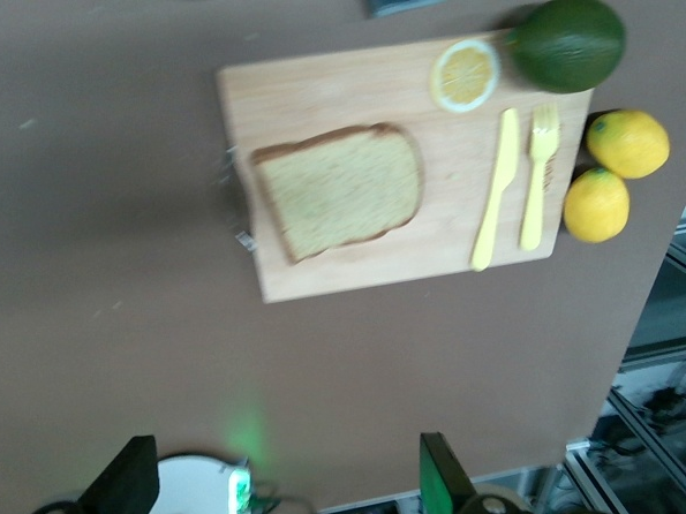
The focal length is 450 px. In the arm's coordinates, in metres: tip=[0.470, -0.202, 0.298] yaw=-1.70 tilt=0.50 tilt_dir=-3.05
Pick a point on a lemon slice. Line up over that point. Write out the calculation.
Lemon slice: pixel (464, 75)
Spot straight below the gripper: (265, 165)
Offset right in the picture ≈ 0.174 m
Offset up in the picture ≈ 0.071 m
Picture right, in the arm's axes = (cos(yaw), sin(yaw)) = (cos(-1.70), sin(-1.70)) = (-0.129, -0.992)
Picture up, in the arm's axes = (-sin(yaw), cos(yaw)) = (0.992, -0.129)
Move = offset right * picture right + offset up * picture up = 0.174 * (-0.129, -0.992) + 0.071 * (0.992, -0.129) = (0.048, -0.182) m
Target = tip + move = (0.470, -0.202) + (0.048, -0.182) = (0.518, -0.384) m
Distance to move = sqrt(0.048^2 + (-0.182)^2) = 0.188 m
Lined up already (within 0.02 m)? 0.188 >= 0.02, so no
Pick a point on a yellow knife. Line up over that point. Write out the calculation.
Yellow knife: pixel (507, 150)
Spot straight below the gripper: (265, 165)
Offset right in the picture ≈ 0.232 m
Offset up in the picture ≈ 0.003 m
Picture right, in the arm's axes = (cos(yaw), sin(yaw)) = (cos(-1.70), sin(-1.70)) = (-0.129, -0.992)
Picture up, in the arm's axes = (-sin(yaw), cos(yaw)) = (0.992, -0.129)
Move = offset right * picture right + offset up * picture up = 0.232 * (-0.129, -0.992) + 0.003 * (0.992, -0.129) = (-0.027, -0.231) m
Target = tip + move = (0.470, -0.202) + (-0.027, -0.231) = (0.443, -0.433) m
Distance to move = sqrt((-0.027)^2 + (-0.231)^2) = 0.233 m
Lined up already (within 0.02 m)? 0.233 >= 0.02, so no
